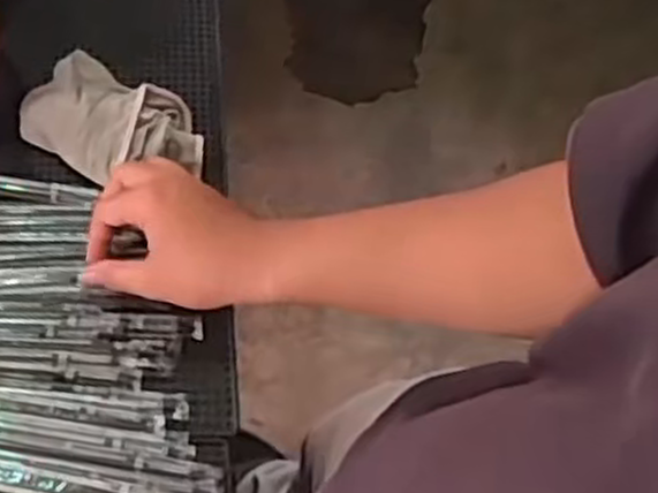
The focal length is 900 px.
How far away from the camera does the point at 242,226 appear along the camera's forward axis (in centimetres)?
57.0

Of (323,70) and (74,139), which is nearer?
(74,139)

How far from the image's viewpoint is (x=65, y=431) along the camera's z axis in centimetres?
58.0

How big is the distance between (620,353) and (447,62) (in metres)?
1.466

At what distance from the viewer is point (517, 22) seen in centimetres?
183.6

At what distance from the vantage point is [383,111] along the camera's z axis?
66.68 inches

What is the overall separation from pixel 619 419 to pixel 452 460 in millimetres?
93

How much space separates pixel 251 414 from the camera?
146.8 centimetres

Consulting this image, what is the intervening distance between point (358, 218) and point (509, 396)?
181mm

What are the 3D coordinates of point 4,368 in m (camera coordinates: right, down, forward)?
(-0.218, 0.084, 0.591)

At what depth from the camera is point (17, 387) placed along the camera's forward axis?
0.588 m

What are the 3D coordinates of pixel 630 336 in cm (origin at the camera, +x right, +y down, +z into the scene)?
(10.1, 2.9, 35.6)

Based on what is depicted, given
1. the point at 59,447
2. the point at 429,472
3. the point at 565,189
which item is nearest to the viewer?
the point at 429,472

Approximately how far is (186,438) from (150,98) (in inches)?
9.81

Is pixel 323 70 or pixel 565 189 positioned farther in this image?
pixel 323 70

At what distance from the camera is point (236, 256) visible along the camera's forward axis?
55.7 cm

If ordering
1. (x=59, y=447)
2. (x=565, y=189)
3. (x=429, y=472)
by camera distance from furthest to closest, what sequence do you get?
1. (x=59, y=447)
2. (x=565, y=189)
3. (x=429, y=472)

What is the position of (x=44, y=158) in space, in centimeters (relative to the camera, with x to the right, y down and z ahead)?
(-21.9, -6.6, 66.9)

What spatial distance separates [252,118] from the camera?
1615mm

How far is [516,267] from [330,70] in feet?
4.068

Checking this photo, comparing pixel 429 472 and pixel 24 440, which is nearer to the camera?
pixel 429 472

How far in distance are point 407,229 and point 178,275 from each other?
0.140 m

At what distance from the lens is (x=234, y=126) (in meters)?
1.599
